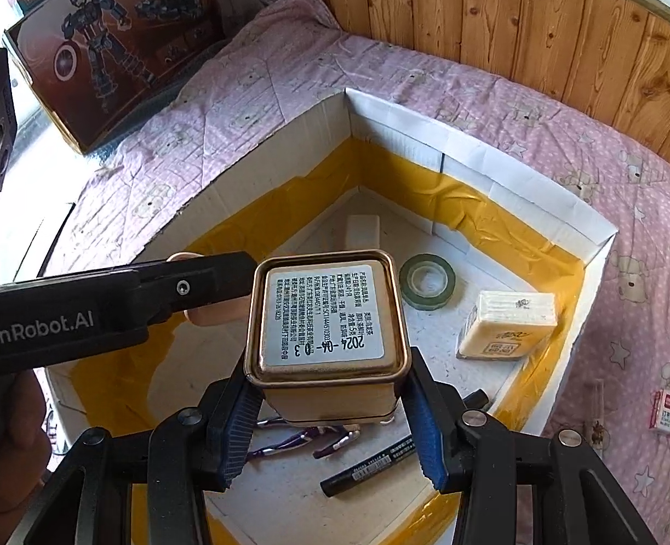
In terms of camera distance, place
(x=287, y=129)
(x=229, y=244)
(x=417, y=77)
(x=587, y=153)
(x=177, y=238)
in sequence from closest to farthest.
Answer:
(x=177, y=238) → (x=287, y=129) → (x=229, y=244) → (x=587, y=153) → (x=417, y=77)

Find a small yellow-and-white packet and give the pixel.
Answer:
(511,324)

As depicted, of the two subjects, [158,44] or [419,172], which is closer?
[419,172]

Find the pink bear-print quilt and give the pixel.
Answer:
(660, 234)

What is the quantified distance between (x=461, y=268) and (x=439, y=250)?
2.6 centimetres

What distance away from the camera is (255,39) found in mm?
519

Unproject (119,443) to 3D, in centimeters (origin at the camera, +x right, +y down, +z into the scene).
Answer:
(-5.5, 4.4, 6.5)

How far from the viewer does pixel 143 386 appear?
244mm

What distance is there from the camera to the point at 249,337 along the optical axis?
0.318ft

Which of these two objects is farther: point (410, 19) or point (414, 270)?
point (410, 19)

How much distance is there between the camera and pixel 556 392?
0.12 meters

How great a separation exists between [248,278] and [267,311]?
0.128 feet

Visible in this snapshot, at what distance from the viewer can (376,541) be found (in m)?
0.18

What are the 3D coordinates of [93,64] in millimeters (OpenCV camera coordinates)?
(-454, -388, 419)

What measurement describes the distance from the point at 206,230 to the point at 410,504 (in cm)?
24.0

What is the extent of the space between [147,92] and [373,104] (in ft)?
1.95

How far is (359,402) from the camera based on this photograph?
0.10 meters

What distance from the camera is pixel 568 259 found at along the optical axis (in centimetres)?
19.1

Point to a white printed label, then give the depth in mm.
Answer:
[327,314], 99 mm

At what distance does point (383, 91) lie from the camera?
0.42m
